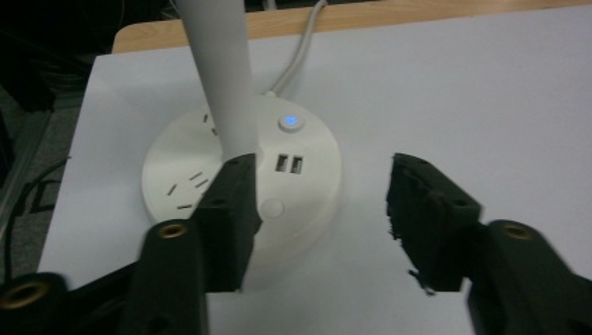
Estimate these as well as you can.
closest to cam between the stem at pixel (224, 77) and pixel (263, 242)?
stem at pixel (224, 77)

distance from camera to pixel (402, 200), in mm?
96

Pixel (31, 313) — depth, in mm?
53

